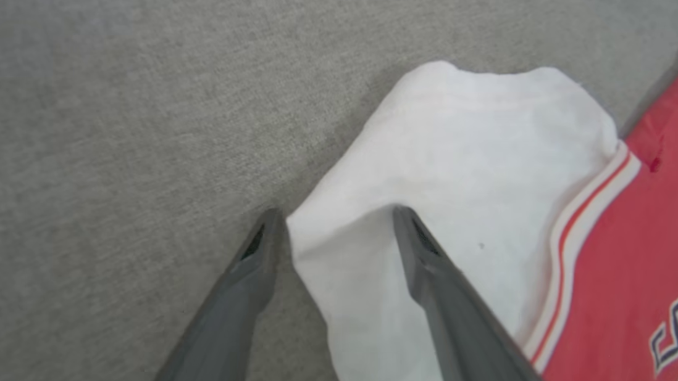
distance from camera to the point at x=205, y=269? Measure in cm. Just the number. 11.4
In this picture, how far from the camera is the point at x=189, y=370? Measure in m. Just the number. 0.059
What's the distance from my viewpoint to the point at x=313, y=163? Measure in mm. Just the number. 129
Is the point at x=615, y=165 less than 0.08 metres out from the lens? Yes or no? No.
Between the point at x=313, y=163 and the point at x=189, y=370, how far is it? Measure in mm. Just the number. 86
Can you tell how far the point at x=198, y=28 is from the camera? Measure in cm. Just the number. 12.4
